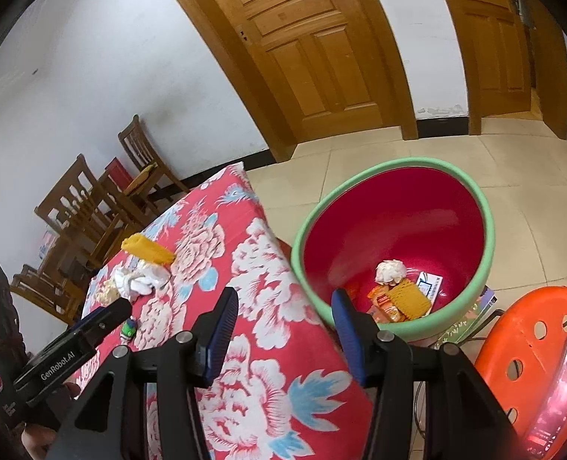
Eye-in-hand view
How much distance separates the camera from pixel (x=180, y=54)? Answer in a sentence. Answer: Pixel (x=180, y=54) sits 106.3 cm from the camera.
Quick check: how far is pixel (x=404, y=140) from pixel (x=282, y=380)? Answer in a sentence. Answer: The 3D distance between pixel (x=404, y=140) and pixel (x=282, y=380) comes to 141.6 cm.
Is pixel (x=201, y=338) at less than 4 cm from the camera? (Y/N) Answer: N.
